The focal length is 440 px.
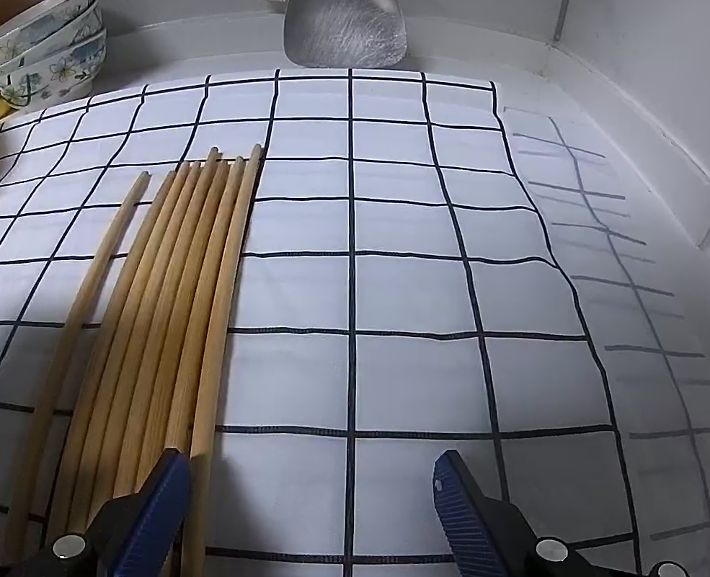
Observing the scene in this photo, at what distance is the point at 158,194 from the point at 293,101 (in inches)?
4.27

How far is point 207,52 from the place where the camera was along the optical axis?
375 millimetres

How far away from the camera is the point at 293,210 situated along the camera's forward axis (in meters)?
0.202

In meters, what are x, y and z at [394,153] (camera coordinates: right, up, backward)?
(0.023, 0.076, -0.241)

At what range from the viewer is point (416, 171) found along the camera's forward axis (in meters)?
0.231

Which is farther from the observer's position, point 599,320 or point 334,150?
point 334,150

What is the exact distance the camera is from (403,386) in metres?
0.143

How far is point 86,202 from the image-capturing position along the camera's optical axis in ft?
0.674

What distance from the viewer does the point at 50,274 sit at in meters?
0.169

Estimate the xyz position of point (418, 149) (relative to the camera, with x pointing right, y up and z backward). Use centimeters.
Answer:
(3.7, 8.0, -24.6)

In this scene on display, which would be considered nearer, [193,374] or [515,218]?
[193,374]

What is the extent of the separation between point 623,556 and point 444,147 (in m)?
0.222

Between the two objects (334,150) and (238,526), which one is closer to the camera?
(238,526)

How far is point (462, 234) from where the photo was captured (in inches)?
7.74

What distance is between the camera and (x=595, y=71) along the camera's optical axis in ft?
1.089

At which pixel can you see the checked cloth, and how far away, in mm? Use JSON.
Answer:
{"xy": [382, 312], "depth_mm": 164}

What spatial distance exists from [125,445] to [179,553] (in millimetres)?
38

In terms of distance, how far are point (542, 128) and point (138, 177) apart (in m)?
0.252
